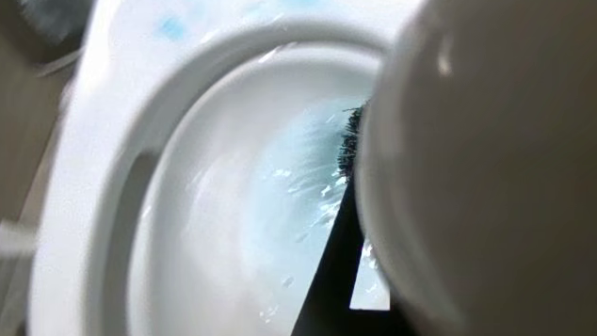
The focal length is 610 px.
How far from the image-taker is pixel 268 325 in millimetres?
580

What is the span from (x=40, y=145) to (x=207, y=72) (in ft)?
1.768

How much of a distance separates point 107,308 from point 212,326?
109 mm

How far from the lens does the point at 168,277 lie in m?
0.548

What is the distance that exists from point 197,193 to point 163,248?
2.25 inches

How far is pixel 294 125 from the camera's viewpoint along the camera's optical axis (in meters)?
0.560

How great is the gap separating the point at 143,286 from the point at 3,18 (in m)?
0.305

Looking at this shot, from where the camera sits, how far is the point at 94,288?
1.557 ft

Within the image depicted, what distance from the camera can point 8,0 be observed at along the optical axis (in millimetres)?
630

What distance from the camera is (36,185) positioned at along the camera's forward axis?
0.937 metres

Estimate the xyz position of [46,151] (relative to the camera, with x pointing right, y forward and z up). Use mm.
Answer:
(-358, 938, 25)

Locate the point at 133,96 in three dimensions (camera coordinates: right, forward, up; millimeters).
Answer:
(-116, 457, 52)

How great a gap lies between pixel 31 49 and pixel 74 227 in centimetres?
23.4

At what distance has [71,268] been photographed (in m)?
0.464

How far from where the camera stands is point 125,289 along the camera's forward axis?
517 mm

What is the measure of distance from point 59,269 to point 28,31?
270mm

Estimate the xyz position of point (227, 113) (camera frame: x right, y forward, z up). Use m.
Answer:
(-0.060, 0.544, 0.048)

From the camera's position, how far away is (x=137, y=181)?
0.506 meters
